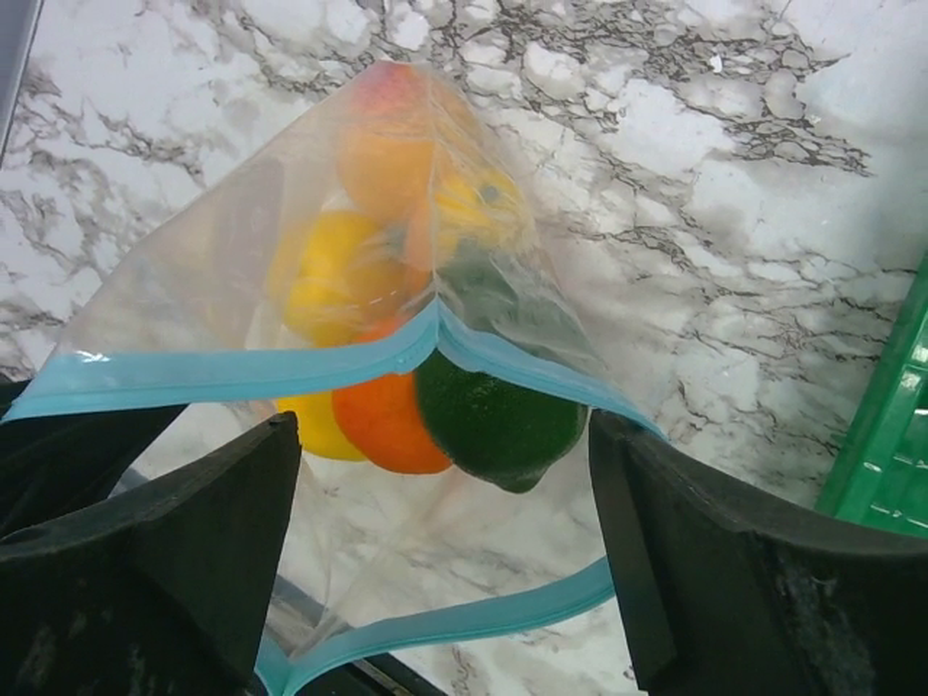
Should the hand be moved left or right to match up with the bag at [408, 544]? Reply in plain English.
Measured against the claw, the bag at [408, 544] lies left.
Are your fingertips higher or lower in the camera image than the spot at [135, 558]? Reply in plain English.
The fingertips are higher in the camera image.
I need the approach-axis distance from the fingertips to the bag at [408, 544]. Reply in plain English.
Along where the gripper points, the separation between its tips and the bag at [408, 544] is 2.3 in.
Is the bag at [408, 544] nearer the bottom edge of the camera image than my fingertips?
Yes.
